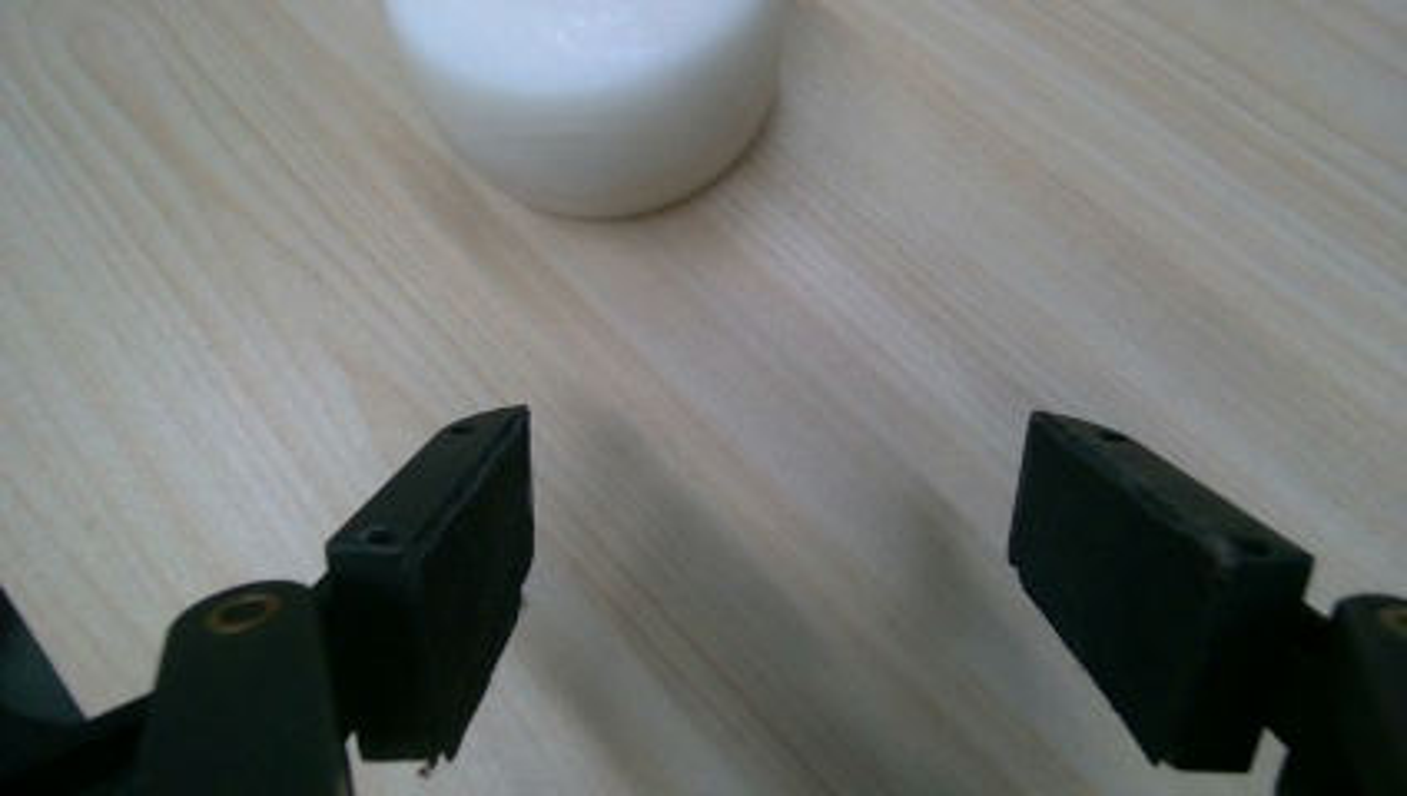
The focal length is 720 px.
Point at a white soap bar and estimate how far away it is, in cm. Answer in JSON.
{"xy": [582, 94], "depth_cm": 10.3}
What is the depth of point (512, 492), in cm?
8.5
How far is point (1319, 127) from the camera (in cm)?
13.6
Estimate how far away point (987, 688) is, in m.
0.11
